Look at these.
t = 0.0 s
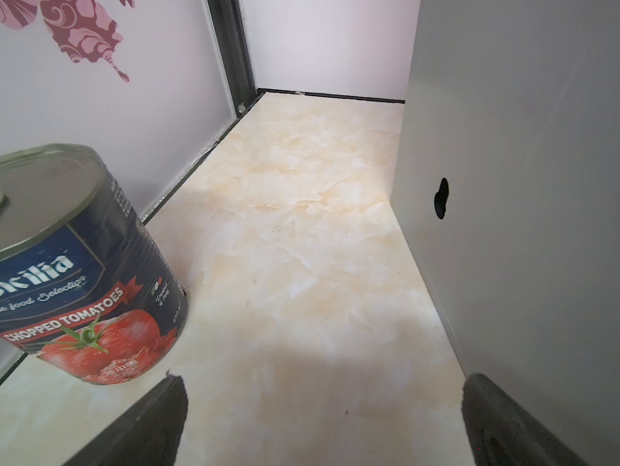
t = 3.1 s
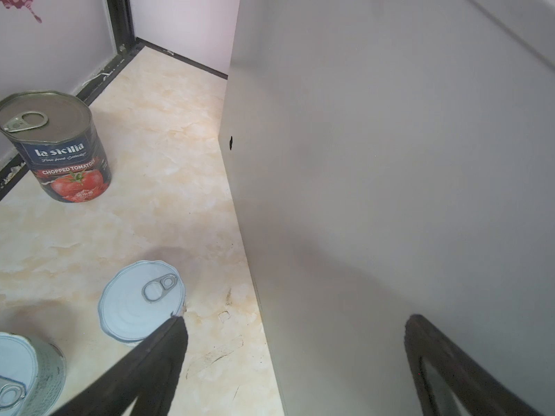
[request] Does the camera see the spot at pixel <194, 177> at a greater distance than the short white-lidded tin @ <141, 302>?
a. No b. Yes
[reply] b
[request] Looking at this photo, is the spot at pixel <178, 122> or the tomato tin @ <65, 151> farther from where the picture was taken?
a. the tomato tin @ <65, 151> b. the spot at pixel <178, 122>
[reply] b
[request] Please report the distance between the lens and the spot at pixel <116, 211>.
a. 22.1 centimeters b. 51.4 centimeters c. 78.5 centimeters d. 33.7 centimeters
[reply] d
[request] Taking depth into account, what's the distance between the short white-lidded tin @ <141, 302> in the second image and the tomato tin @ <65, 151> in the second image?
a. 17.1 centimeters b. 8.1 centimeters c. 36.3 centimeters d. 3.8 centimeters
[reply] a
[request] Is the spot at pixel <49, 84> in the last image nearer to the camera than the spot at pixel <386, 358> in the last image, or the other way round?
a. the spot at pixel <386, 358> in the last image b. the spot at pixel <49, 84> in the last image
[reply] a
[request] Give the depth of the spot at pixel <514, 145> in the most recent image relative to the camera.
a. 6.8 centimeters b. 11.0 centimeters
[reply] a
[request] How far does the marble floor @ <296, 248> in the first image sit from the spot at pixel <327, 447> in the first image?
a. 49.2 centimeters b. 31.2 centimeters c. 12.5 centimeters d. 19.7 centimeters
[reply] c
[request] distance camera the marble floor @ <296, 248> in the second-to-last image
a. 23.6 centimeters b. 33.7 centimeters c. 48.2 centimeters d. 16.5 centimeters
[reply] a
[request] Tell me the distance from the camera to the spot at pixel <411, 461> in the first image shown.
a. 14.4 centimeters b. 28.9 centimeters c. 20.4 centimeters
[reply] a
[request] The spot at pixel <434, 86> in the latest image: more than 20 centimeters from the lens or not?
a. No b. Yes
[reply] a
